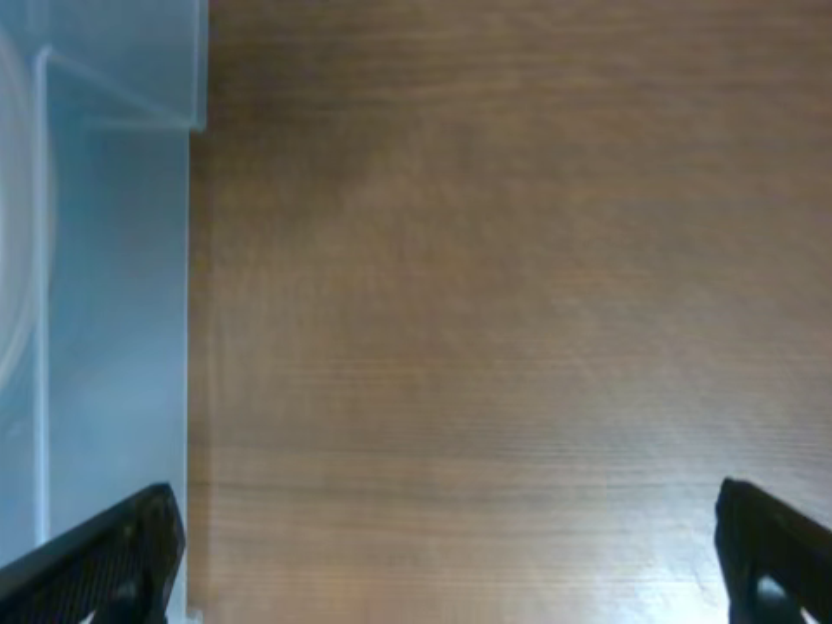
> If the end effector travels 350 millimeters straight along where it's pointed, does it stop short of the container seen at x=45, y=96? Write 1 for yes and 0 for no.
0
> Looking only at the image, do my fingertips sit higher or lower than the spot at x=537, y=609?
higher
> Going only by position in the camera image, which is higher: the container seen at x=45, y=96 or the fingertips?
the container seen at x=45, y=96
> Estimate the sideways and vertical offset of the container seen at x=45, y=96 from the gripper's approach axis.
left 0.163 meters / up 0.056 meters
